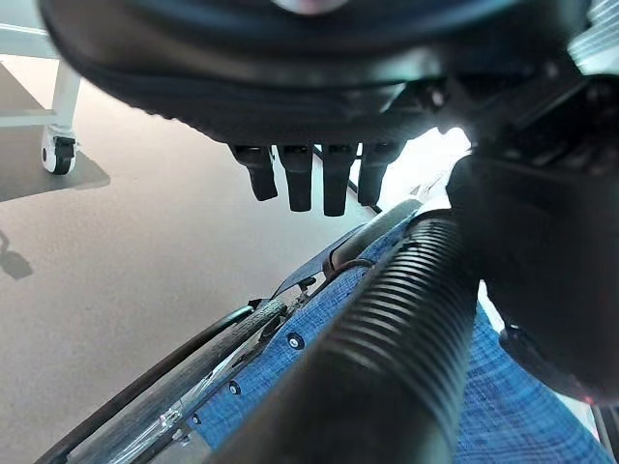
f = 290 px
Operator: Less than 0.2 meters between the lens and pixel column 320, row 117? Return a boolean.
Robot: True
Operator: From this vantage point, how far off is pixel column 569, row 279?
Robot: Estimated at 0.052 meters.
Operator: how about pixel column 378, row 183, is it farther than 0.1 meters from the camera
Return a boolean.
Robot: True
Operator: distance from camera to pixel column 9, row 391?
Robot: 0.474 meters.
